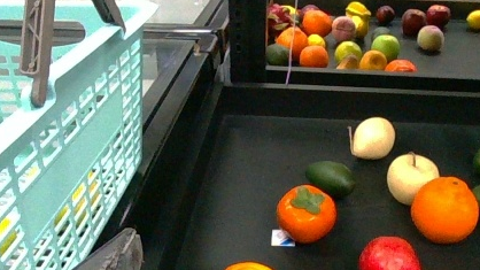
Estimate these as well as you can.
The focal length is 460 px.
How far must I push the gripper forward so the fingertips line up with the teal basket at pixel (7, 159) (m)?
Looking down the gripper's axis, the fingertips are behind the teal basket at pixel (7, 159) by 0.139 metres.

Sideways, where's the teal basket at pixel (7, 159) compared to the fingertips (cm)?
The off-center distance of the teal basket at pixel (7, 159) from the gripper centerline is 16.0 centimetres to the left.

